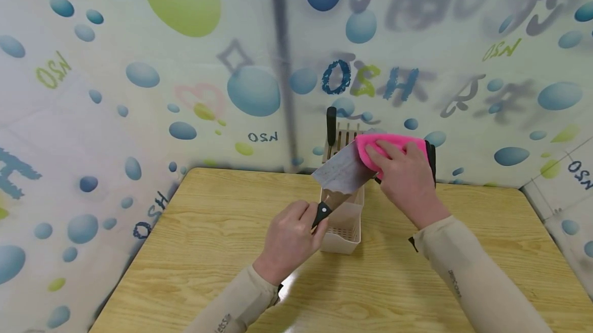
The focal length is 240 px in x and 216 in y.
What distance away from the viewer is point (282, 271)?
0.349 metres

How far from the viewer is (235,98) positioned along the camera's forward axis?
0.562 meters

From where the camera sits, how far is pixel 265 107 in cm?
57.2

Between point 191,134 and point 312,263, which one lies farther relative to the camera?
point 191,134

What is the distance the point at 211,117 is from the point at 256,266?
43.1cm

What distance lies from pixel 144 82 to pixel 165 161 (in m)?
0.231

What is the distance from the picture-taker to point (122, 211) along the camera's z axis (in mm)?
551

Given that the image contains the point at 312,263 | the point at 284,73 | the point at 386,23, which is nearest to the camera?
the point at 386,23

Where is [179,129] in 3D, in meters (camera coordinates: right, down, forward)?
(-0.307, -0.108, 0.655)

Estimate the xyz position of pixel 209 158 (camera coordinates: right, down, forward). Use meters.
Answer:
(-0.273, -0.028, 0.774)

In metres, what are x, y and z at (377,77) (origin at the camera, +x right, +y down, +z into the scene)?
(0.172, -0.209, 0.504)

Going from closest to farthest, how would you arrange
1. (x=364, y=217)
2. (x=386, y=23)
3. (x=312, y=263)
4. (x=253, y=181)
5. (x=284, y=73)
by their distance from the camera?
(x=386, y=23)
(x=284, y=73)
(x=312, y=263)
(x=364, y=217)
(x=253, y=181)

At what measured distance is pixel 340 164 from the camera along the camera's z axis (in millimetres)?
445

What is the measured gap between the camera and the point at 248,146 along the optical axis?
26.86 inches

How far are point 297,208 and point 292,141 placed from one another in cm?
31.0

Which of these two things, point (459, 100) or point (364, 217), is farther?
point (364, 217)

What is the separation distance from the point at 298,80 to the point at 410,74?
0.745ft

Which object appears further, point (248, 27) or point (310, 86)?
point (310, 86)

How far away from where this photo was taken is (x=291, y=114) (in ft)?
1.911

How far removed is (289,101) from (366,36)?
0.684ft

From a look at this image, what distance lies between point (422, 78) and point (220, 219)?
60.3 cm

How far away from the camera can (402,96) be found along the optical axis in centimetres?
51.5

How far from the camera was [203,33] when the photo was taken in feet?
1.492
